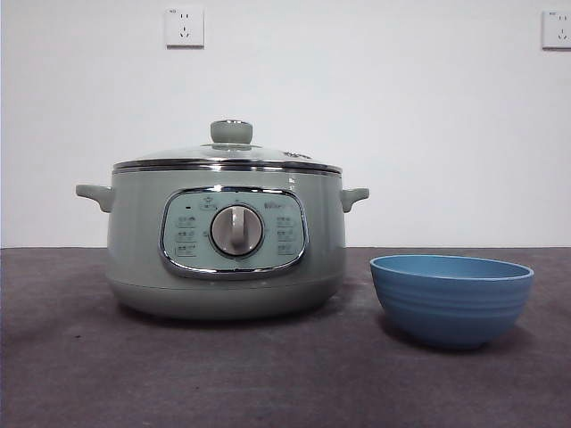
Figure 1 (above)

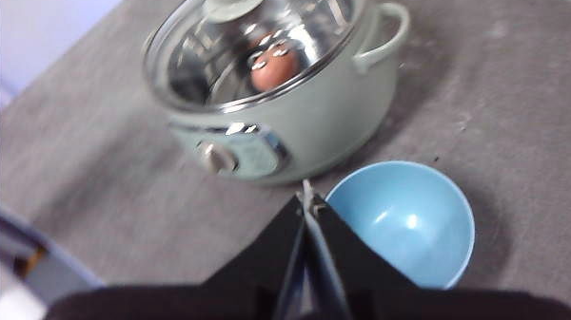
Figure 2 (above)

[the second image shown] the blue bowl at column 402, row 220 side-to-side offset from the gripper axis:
0.08 metres to the right
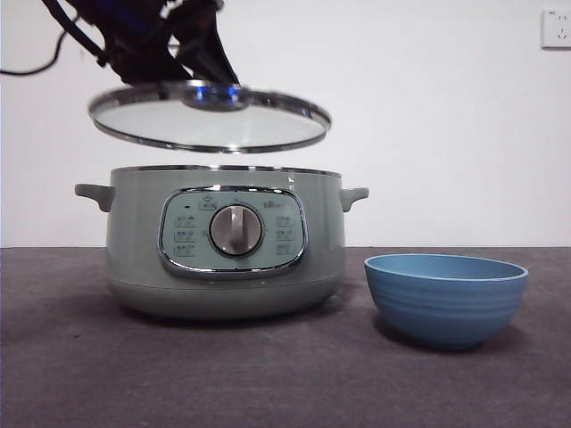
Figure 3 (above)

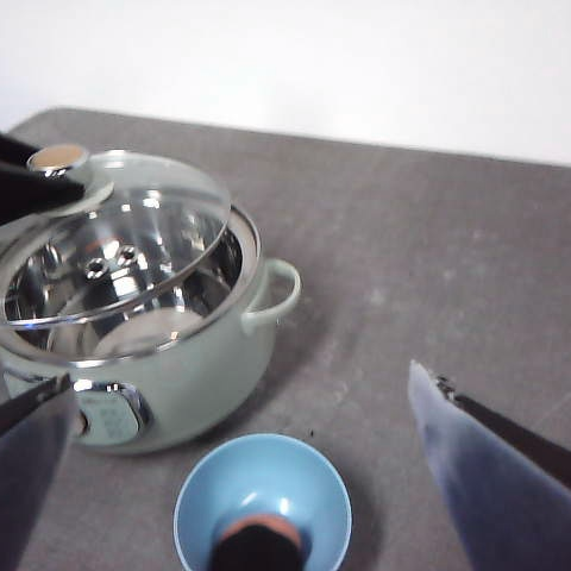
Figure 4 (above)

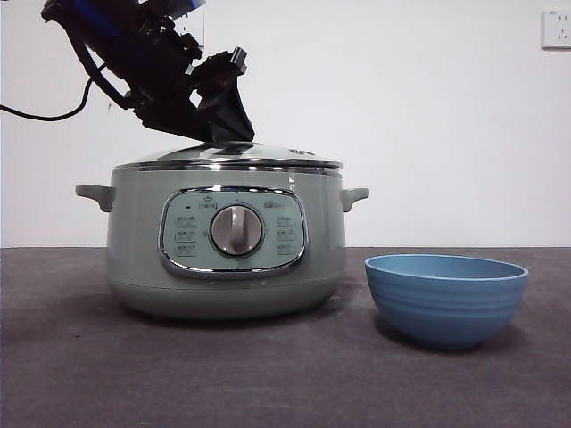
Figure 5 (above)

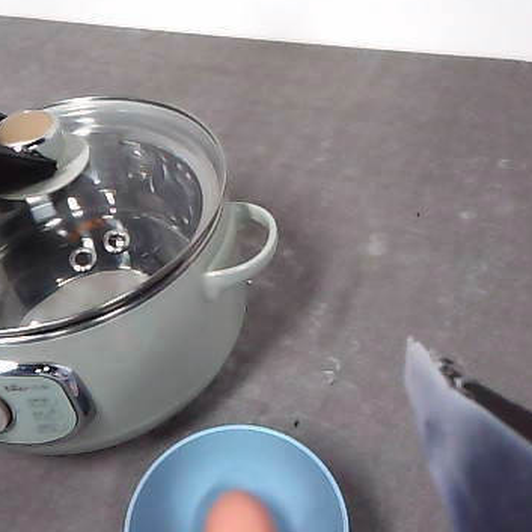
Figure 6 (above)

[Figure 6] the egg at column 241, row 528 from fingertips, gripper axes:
0.02 metres to the right, 0.21 metres down, 0.18 metres forward
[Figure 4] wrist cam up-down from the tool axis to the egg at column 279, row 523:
0.23 metres down
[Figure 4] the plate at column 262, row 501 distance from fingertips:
0.31 metres
